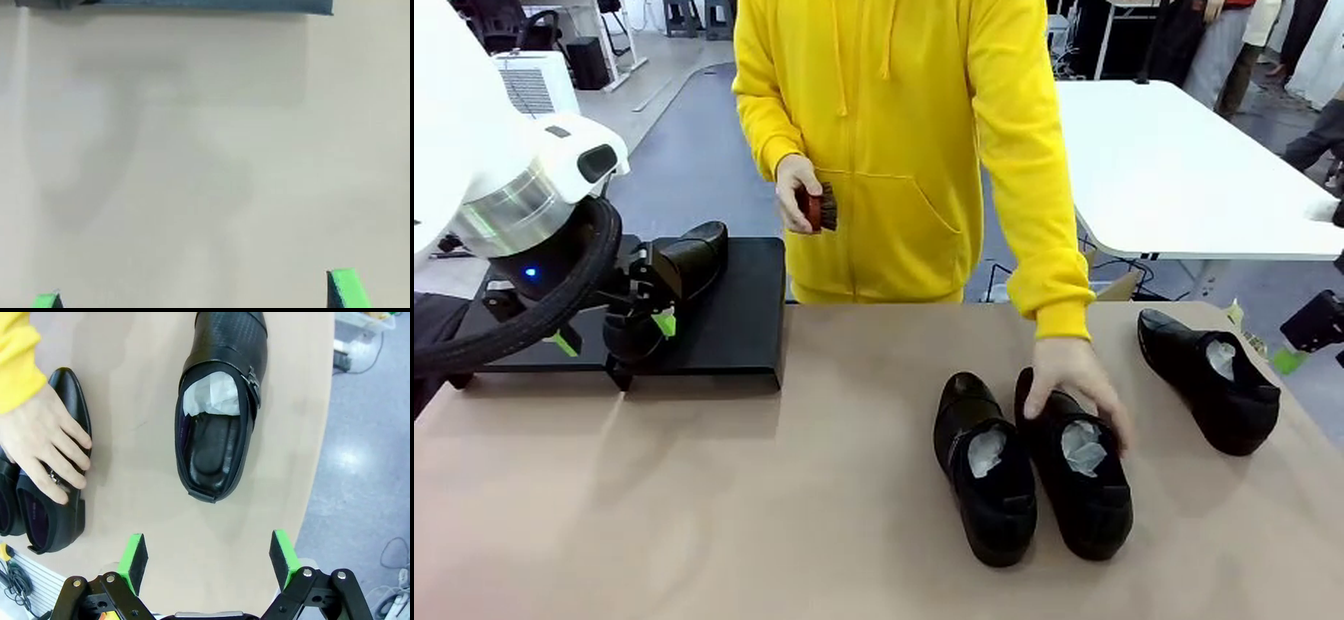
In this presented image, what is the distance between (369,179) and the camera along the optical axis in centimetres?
39.7

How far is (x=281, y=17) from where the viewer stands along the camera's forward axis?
0.372 m

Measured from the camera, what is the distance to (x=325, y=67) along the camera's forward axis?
381 millimetres

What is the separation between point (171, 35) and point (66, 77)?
3.43 inches

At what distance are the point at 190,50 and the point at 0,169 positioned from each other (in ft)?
0.578

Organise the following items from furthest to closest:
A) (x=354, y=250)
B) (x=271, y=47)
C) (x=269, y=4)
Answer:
(x=354, y=250) > (x=271, y=47) > (x=269, y=4)

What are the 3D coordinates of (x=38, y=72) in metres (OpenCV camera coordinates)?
(-0.128, -0.063, 0.348)

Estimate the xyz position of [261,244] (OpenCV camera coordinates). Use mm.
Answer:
(47, 75, 388)

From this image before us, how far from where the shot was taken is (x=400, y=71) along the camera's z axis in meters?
0.392

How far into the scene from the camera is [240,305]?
39.0cm

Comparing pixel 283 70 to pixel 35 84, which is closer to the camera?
pixel 35 84

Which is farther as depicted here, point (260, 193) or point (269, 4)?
point (260, 193)

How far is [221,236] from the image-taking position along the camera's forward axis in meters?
0.382

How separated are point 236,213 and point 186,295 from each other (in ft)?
0.264

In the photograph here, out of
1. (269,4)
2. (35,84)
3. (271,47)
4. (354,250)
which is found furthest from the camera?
(354,250)

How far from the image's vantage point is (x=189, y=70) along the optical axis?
0.365 meters

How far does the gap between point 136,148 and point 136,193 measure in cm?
3.5

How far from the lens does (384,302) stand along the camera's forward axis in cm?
41.2

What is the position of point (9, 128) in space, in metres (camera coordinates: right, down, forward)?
(-0.151, -0.021, 0.348)

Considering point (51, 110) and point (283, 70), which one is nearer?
point (51, 110)

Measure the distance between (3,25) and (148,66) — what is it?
0.394ft

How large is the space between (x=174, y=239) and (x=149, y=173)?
0.057 metres

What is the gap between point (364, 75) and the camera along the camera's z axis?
387mm
